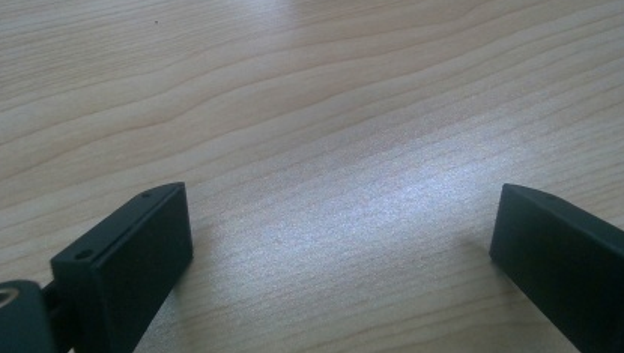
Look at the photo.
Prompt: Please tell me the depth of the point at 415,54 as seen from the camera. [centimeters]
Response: 13.7 centimeters.

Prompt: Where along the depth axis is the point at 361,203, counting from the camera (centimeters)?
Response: 10.7 centimeters.

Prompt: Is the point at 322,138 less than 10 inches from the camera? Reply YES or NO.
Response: YES.

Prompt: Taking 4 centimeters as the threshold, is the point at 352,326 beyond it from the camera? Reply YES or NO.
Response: YES.

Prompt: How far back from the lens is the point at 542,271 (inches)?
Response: 2.8 inches.

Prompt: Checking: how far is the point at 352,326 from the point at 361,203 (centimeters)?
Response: 3.7 centimeters.

